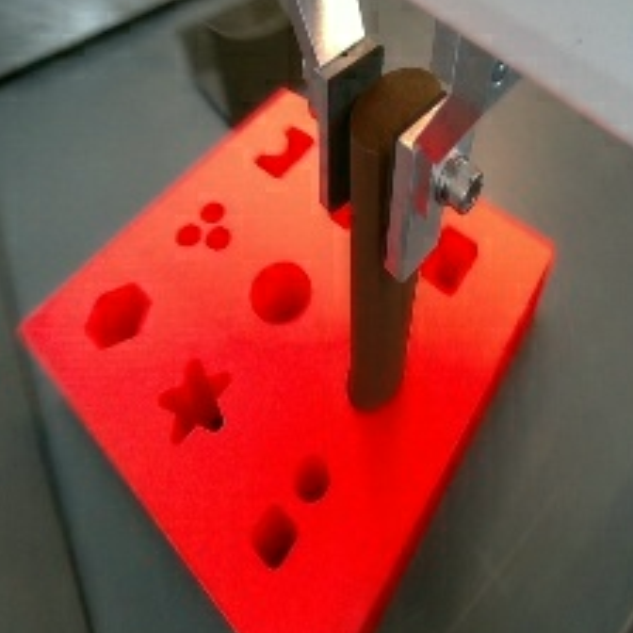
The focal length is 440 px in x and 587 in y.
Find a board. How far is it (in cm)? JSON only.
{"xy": [165, 484], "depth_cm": 20.9}
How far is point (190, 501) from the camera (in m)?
0.20
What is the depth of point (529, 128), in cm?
40.6
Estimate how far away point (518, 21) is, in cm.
6.8
